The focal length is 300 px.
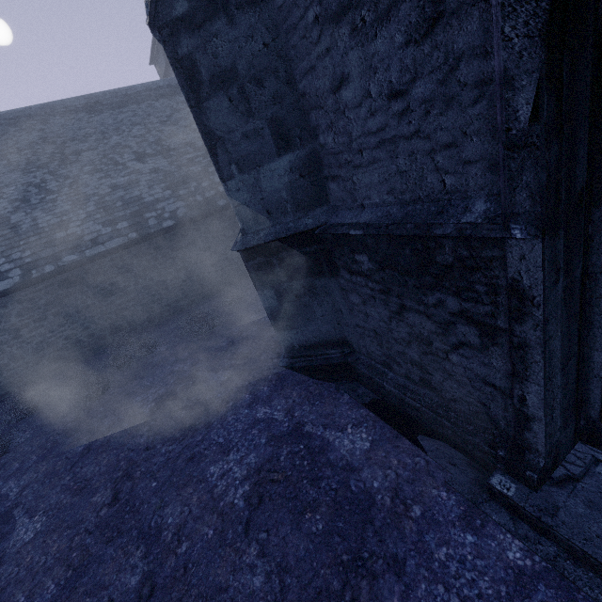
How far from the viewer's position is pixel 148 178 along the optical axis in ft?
36.7

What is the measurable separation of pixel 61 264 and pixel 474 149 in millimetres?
10923

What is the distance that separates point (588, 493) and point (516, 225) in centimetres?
227

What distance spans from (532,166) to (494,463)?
2541 mm

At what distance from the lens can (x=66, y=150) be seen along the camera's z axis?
11648 millimetres

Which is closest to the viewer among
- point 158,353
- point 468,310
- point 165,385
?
point 468,310

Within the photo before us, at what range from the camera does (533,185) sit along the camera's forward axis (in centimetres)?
161

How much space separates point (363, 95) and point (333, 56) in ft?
1.52

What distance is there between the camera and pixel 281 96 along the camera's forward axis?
10.8 ft

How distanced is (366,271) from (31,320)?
10.6 meters

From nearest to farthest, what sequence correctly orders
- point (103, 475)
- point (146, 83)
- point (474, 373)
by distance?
point (474, 373), point (103, 475), point (146, 83)

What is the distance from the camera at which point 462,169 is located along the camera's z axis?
7.03ft

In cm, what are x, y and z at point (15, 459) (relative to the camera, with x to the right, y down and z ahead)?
(-561, 311, 591)

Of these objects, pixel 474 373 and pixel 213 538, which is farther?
pixel 213 538

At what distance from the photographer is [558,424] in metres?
2.39

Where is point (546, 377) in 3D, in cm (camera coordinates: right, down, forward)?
(171, 54, 211)

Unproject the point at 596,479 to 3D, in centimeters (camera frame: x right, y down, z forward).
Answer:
(239, 144, 243)

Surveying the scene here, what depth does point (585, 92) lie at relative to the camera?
1.61 m

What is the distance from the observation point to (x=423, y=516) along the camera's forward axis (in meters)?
2.77

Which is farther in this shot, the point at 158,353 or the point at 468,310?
the point at 158,353

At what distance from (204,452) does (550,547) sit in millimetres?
3939

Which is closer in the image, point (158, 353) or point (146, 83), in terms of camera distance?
point (158, 353)

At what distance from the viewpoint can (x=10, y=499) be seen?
491 cm
